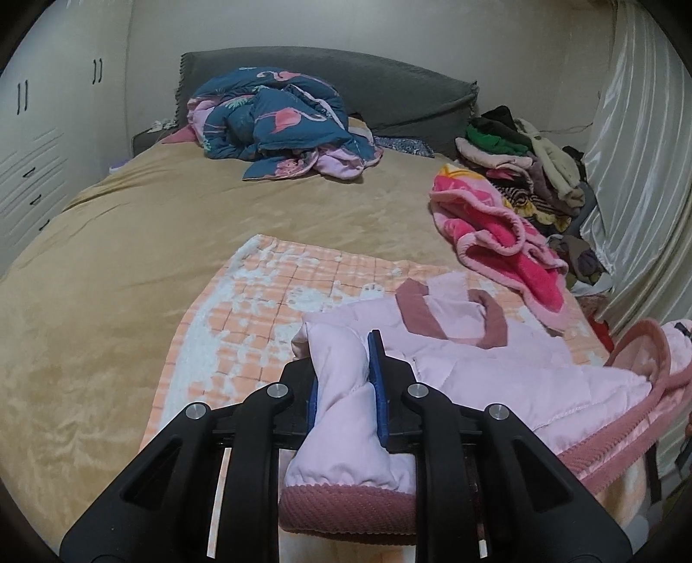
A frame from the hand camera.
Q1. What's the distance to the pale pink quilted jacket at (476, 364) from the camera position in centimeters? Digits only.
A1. 17.2

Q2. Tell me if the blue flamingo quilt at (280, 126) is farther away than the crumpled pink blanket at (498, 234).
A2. yes

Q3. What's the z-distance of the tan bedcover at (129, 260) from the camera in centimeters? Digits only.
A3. 47.2

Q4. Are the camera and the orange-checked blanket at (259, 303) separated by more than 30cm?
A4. yes

